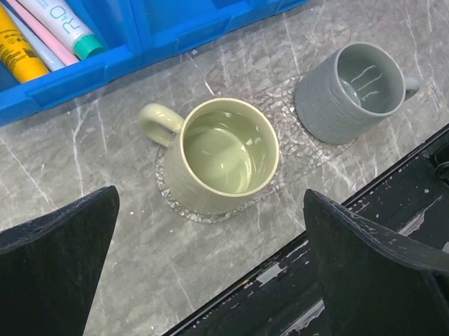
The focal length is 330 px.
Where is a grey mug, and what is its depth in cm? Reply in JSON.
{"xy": [355, 88], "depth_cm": 42.7}
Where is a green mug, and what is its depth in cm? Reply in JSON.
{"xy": [222, 142], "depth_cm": 37.0}
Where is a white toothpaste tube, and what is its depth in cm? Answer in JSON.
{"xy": [58, 11], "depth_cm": 33.6}
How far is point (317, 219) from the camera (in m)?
0.127
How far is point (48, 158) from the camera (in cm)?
32.4
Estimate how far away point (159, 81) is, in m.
0.380
